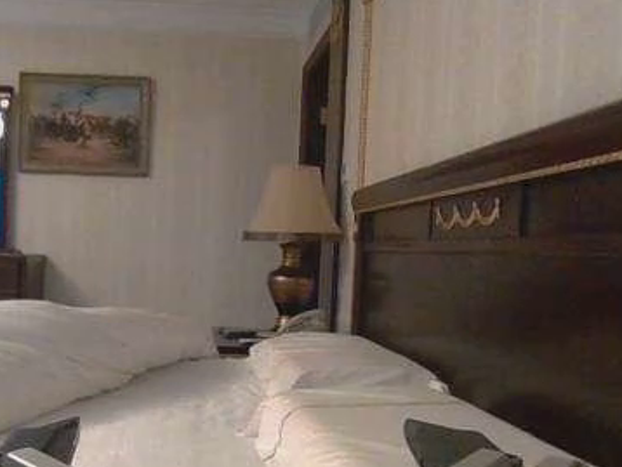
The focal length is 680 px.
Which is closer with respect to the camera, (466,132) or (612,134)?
(612,134)

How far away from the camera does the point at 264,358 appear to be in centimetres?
200.7

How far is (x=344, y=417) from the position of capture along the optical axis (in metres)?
1.152

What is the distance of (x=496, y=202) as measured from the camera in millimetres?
1471

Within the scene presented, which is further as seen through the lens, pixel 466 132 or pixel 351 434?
pixel 466 132

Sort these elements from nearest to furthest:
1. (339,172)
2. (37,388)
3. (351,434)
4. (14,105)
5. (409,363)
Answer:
1. (351,434)
2. (37,388)
3. (409,363)
4. (339,172)
5. (14,105)

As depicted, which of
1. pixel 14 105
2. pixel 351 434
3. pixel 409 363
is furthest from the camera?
pixel 14 105

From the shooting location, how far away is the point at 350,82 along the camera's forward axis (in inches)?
121.27

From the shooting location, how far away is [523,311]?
4.401 feet

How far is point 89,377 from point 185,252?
103.46 inches

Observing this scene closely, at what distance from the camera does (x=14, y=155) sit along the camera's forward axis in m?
3.991

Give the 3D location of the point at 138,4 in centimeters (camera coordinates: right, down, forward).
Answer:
(-106.7, -141.4, 417.0)

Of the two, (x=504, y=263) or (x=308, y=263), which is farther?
(x=308, y=263)

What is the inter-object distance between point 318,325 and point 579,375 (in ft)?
5.215

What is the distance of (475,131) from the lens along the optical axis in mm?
1721

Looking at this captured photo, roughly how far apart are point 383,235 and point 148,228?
2238 millimetres

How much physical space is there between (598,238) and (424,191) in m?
0.757

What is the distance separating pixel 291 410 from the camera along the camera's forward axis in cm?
122.0

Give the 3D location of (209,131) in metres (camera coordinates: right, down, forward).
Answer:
(-0.637, -0.635, 4.235)

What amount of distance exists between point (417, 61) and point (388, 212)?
0.470 m

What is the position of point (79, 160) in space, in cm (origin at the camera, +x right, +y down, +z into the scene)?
(-142.5, -45.2, 407.1)

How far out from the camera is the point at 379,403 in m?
1.256

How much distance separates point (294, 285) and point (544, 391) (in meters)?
1.744
